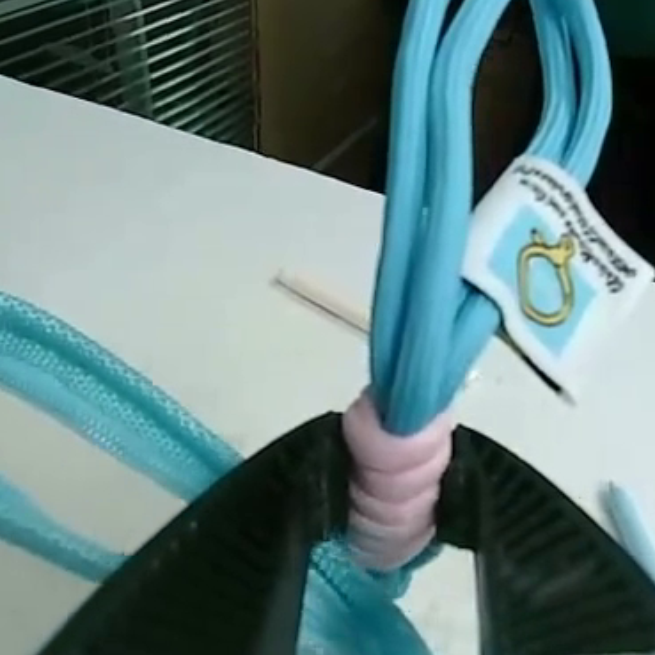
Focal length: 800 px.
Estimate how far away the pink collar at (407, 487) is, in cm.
13.2
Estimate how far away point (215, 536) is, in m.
0.106
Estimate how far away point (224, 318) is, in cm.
39.1
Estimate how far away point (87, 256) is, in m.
0.410
